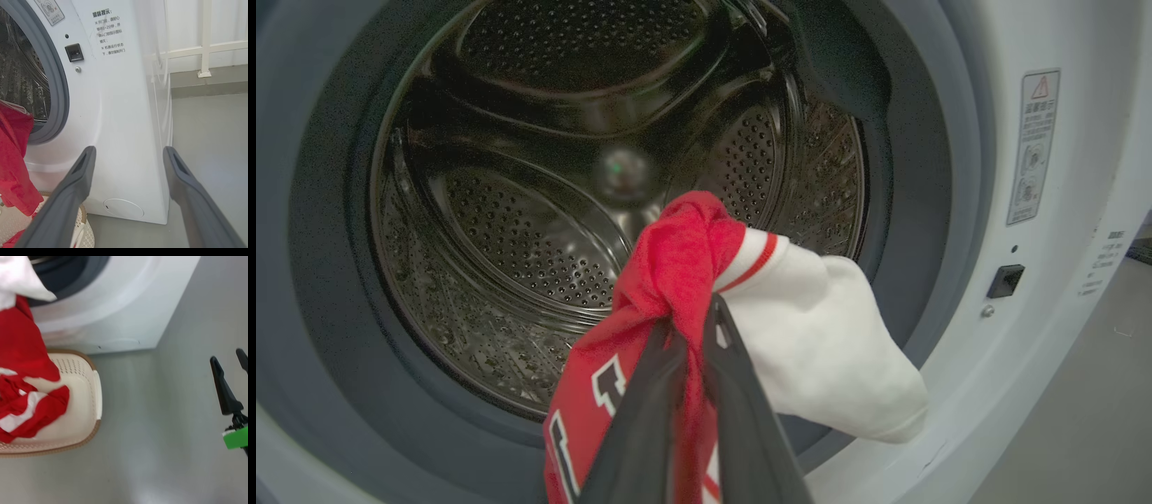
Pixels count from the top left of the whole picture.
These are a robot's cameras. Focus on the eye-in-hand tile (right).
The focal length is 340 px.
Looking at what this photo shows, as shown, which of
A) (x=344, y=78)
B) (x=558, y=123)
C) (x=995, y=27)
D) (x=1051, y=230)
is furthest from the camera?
(x=558, y=123)

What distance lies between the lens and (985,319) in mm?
217

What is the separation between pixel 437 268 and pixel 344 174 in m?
0.28

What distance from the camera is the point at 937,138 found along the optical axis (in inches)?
6.08

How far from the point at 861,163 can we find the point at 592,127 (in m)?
0.30

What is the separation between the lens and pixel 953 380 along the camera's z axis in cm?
23.4

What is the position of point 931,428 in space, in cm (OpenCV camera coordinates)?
(17.2, 14.0, 24.8)

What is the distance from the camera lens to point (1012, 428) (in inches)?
10.31

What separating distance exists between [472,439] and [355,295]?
0.333 ft

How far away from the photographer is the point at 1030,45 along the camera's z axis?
14.2 centimetres

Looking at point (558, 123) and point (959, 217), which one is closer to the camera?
point (959, 217)

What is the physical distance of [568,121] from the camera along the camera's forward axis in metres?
0.39

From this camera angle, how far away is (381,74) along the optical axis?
11.2 cm

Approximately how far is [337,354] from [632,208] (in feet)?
1.13

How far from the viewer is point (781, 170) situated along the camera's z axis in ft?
1.66

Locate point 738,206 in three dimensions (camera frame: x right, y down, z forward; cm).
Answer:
(5.8, -5.2, 51.9)

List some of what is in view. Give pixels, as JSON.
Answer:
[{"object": "steel drum", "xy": [536, 231]}]

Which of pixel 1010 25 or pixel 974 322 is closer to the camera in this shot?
pixel 1010 25
